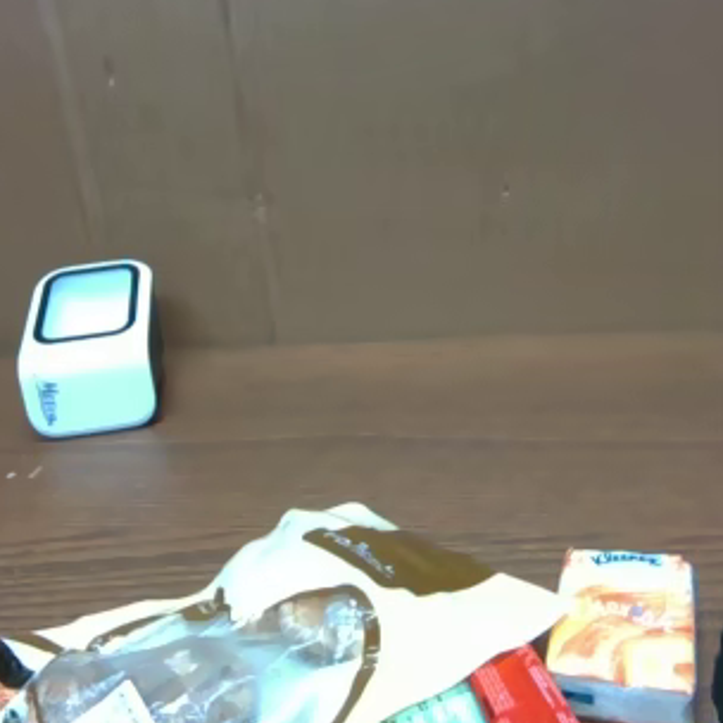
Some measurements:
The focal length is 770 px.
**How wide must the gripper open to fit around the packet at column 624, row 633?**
52 millimeters

